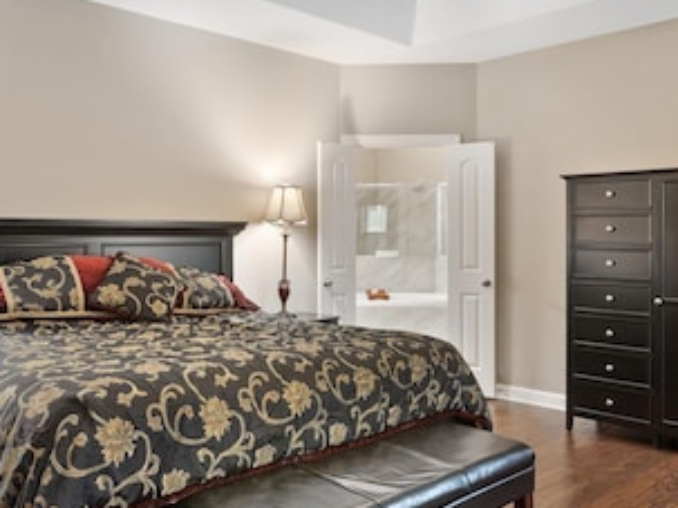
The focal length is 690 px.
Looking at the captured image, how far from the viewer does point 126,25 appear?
424cm

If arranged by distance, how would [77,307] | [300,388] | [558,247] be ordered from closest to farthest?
[300,388]
[77,307]
[558,247]

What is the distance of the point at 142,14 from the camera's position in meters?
4.30

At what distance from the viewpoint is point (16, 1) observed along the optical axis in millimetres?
3774

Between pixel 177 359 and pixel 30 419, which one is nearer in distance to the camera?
pixel 30 419

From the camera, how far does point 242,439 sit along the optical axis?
7.03 ft

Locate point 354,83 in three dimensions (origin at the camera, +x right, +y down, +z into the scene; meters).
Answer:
(0.12, -1.36, 5.53)

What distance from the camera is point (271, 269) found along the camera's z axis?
16.6ft

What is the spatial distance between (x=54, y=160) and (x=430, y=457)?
2.80 meters

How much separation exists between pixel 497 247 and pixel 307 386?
135 inches

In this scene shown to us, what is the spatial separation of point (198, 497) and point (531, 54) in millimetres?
4366

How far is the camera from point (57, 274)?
336 centimetres

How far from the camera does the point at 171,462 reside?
6.50 feet

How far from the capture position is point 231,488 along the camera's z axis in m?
2.07

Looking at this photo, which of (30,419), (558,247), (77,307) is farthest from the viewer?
(558,247)

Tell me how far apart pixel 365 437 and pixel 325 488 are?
18.1 inches

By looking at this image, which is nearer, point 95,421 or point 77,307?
point 95,421

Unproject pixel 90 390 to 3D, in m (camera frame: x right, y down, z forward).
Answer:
(-0.70, 0.38, 1.91)

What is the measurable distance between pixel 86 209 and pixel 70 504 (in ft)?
8.57

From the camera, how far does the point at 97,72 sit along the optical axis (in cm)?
412

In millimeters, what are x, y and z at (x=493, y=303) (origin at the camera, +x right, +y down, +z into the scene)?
(1191, 383, 5338)

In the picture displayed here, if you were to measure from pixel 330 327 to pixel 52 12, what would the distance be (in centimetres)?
246

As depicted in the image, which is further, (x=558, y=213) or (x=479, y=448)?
(x=558, y=213)
